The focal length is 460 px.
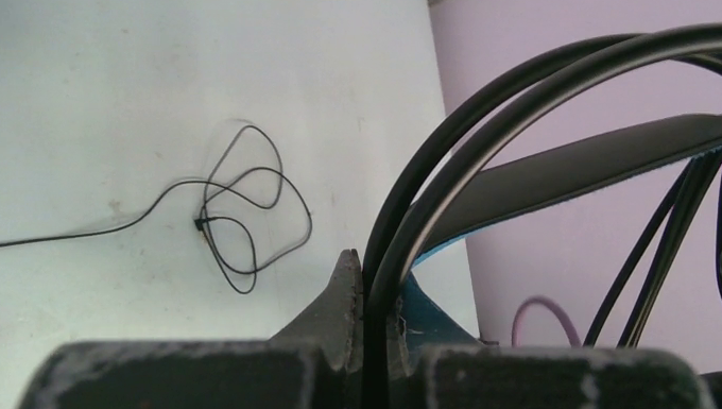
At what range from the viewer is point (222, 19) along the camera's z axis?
579 mm

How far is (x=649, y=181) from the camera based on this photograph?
688 mm

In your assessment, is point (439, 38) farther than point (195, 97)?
Yes

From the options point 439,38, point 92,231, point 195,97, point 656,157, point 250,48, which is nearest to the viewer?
point 656,157

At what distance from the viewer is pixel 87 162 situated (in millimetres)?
448

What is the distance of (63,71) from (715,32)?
0.51 metres

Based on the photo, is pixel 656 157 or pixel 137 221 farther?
pixel 137 221

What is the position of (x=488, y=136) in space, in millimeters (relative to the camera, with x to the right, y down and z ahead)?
(27, -14, 95)

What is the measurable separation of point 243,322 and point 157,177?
0.612ft

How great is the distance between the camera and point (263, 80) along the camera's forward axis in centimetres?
60.7

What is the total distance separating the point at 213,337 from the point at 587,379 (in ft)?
1.71

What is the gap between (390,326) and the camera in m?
0.09

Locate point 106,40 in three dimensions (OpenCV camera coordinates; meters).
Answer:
(-0.260, -0.168, 0.479)

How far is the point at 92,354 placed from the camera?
0.115 ft

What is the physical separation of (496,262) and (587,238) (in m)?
0.18

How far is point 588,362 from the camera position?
0.03m

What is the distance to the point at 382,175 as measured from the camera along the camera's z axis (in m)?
0.74

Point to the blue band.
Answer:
(588, 162)
